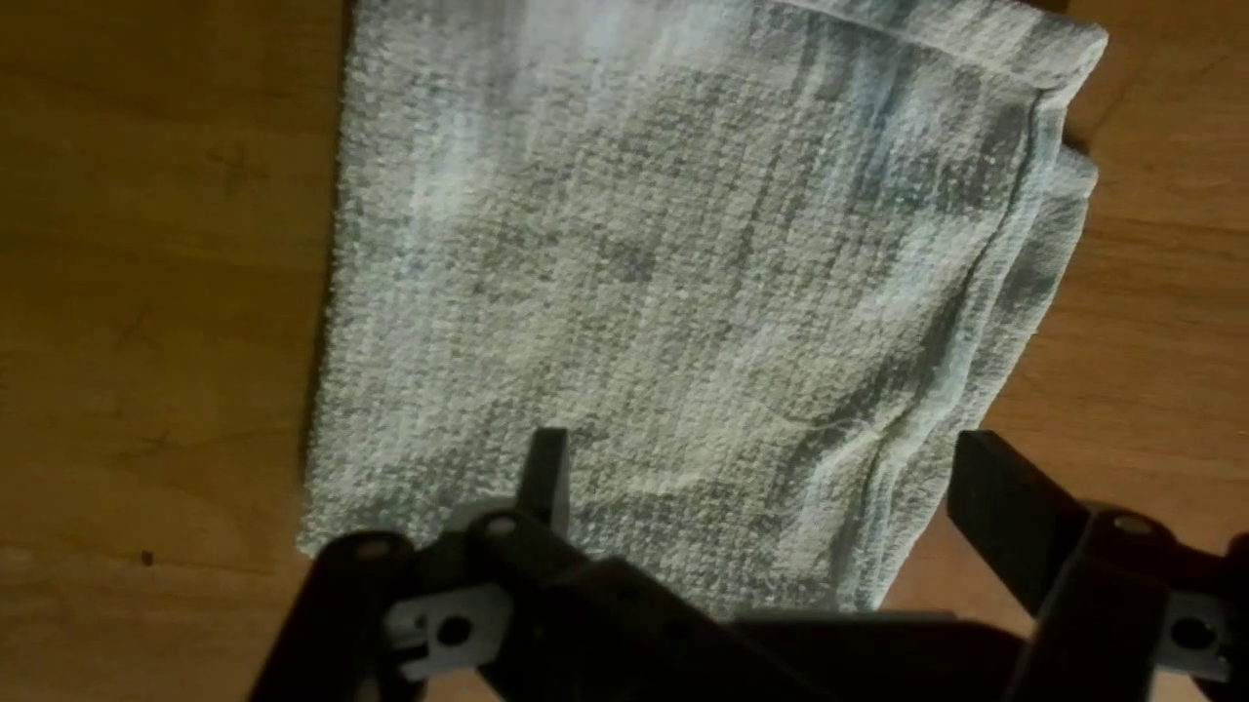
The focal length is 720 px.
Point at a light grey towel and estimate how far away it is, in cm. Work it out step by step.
Position in the image: (713, 208)
Endpoints: (335, 255), (1037, 325)
Span in pixels = √((1037 − 335)² + (325 − 255)²) = 705 px
True span ≈ 20.5 cm
Depth = focal length × true span / span in pixels = 720 × 20.5 / 705 = 20.9 cm
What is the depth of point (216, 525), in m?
0.26
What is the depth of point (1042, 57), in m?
0.18
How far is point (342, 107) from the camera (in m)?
0.20
